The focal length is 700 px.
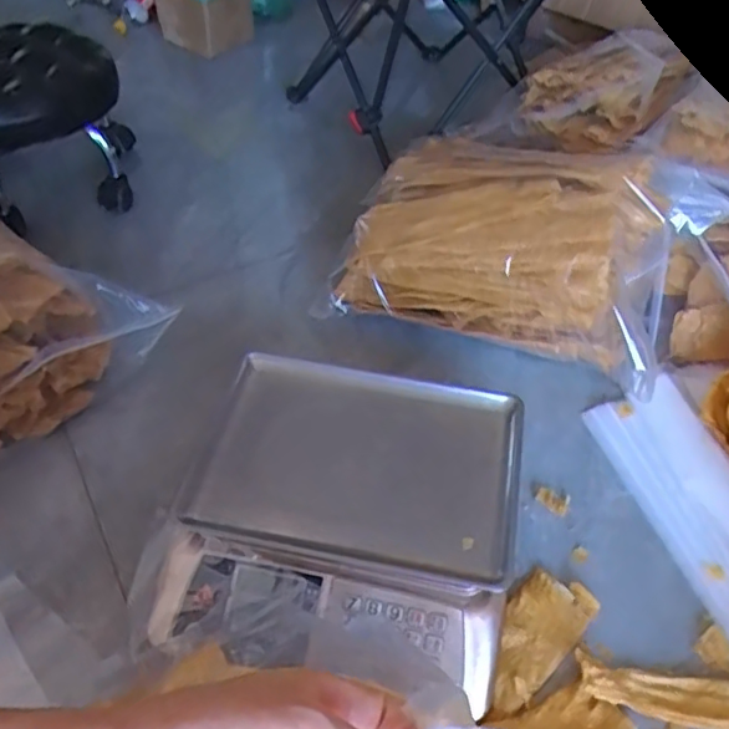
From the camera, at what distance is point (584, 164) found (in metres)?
0.849

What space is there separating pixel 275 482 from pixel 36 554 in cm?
27.5

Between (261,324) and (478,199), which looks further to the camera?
(261,324)

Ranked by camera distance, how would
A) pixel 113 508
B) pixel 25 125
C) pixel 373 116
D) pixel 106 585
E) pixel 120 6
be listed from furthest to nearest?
pixel 120 6, pixel 373 116, pixel 25 125, pixel 113 508, pixel 106 585

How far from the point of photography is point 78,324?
32.65 inches

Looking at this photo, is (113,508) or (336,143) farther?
(336,143)

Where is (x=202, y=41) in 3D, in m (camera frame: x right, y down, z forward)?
(-0.298, -0.593, 1.293)

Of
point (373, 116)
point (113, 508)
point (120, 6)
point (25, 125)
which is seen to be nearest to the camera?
point (113, 508)

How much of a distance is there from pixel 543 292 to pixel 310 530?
14.62 inches

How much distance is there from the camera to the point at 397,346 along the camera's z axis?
95.8 cm

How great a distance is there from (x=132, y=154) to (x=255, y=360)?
0.509 metres

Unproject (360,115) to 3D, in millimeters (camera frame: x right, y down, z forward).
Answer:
(-7, -399, 1127)

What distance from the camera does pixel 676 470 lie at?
82.4 cm

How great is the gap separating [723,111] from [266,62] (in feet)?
3.135

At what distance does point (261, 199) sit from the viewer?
114.9 centimetres

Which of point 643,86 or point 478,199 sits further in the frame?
point 643,86

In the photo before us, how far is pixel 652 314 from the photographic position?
954 millimetres

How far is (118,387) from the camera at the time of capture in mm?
877

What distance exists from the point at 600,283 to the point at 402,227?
249mm

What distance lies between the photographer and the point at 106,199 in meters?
1.034

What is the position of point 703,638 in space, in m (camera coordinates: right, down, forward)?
(0.338, 0.274, 0.703)

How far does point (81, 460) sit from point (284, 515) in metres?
0.290

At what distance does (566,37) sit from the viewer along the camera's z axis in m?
1.550
